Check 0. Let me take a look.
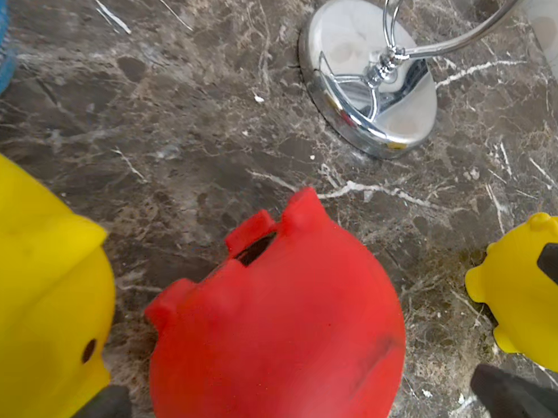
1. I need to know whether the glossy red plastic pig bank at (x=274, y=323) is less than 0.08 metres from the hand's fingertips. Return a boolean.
true
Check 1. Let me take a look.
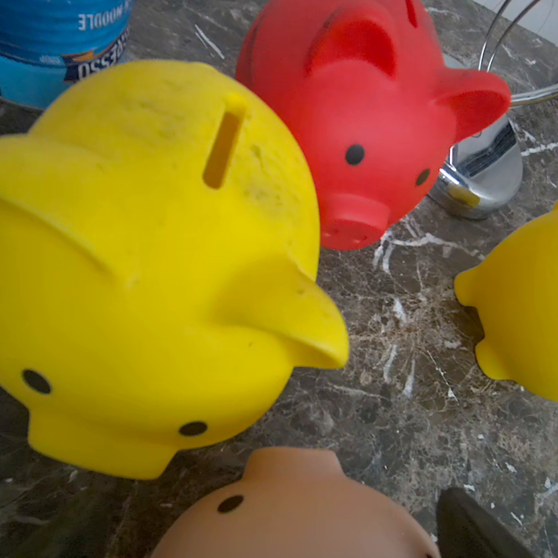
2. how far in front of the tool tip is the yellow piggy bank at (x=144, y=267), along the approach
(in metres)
0.008 metres
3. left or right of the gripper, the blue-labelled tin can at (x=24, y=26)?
left
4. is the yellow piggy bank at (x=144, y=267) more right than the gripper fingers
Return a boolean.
false
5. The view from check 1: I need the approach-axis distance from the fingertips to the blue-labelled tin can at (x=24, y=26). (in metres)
0.108 metres
